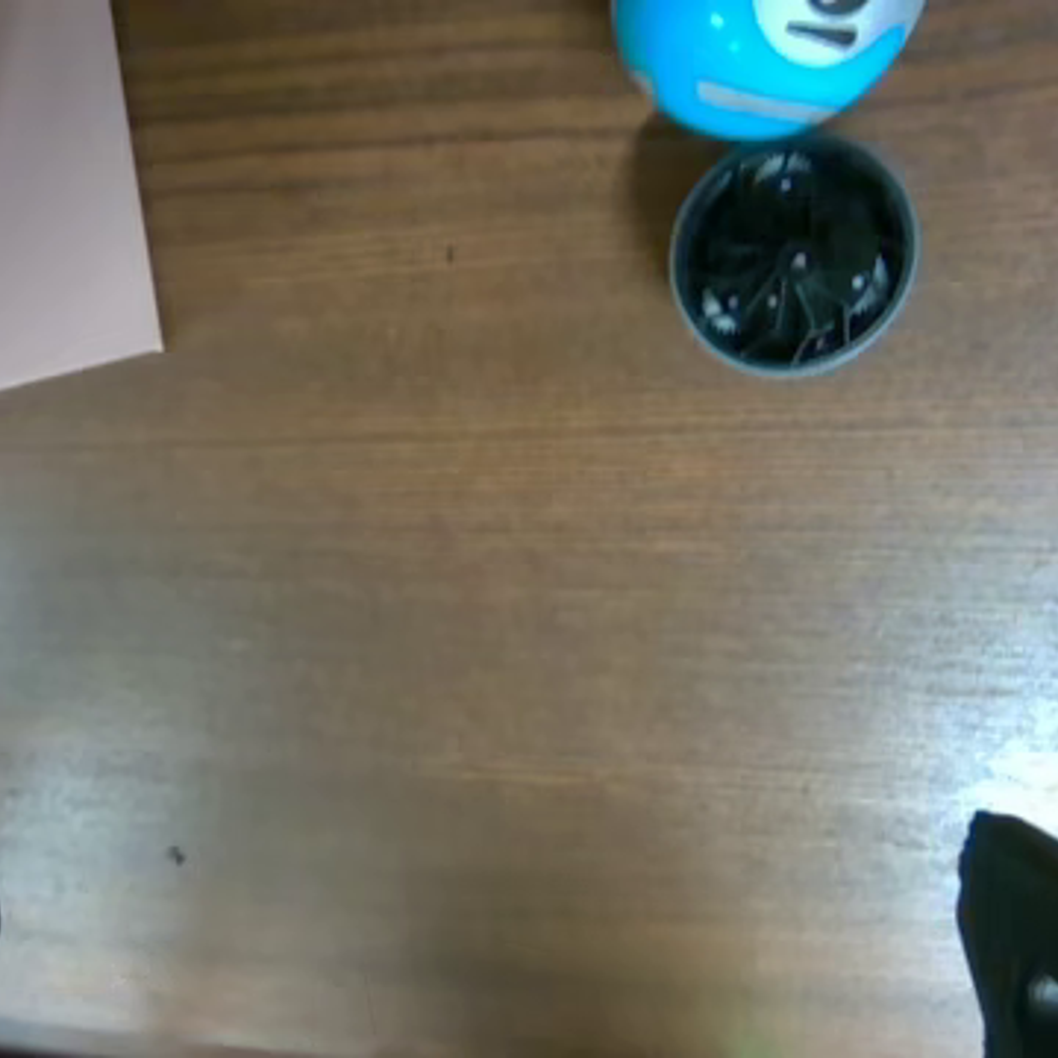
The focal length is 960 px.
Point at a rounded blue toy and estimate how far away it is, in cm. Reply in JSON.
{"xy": [747, 69], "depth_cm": 17.5}
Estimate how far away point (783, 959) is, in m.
0.291
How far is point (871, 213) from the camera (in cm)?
20.5
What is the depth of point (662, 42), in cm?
18.2
